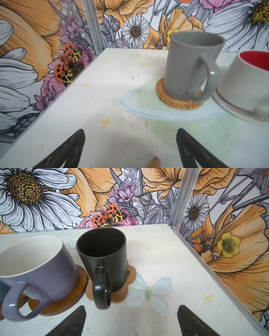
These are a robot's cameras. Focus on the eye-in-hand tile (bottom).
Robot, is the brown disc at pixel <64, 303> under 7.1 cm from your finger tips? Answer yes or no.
No.
